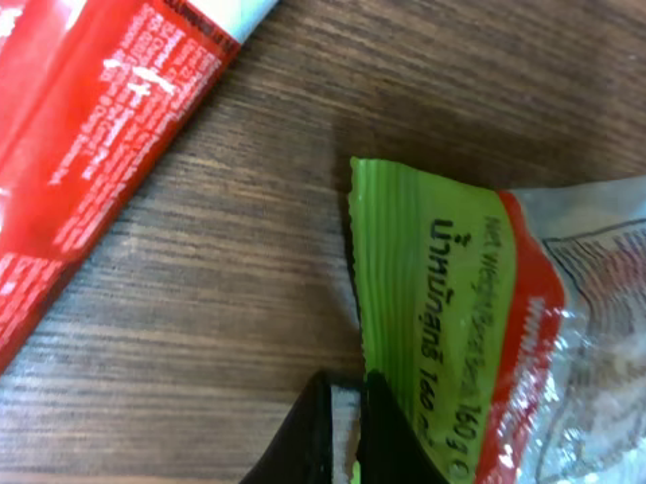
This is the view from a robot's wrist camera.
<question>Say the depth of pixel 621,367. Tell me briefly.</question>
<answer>The camera sees pixel 621,367 at a depth of 0.084 m.</answer>
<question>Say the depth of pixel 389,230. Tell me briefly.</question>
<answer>The camera sees pixel 389,230 at a depth of 0.076 m.</answer>
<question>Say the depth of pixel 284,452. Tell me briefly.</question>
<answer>The camera sees pixel 284,452 at a depth of 0.063 m.</answer>
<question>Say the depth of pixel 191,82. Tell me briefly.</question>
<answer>The camera sees pixel 191,82 at a depth of 0.061 m.</answer>
